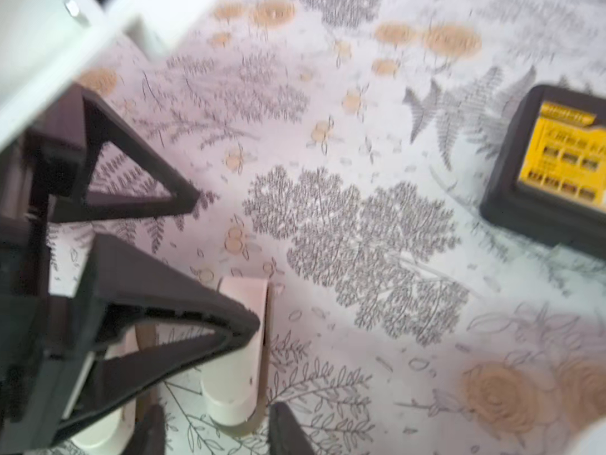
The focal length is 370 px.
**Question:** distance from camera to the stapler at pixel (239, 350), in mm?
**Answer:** Around 154 mm.

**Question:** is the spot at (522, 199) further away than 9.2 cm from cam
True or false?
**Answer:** True

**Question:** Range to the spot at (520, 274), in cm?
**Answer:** It's 22.3 cm away.

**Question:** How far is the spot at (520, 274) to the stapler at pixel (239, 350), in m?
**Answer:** Around 0.152 m, point to point.

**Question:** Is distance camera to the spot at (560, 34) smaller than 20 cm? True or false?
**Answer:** False

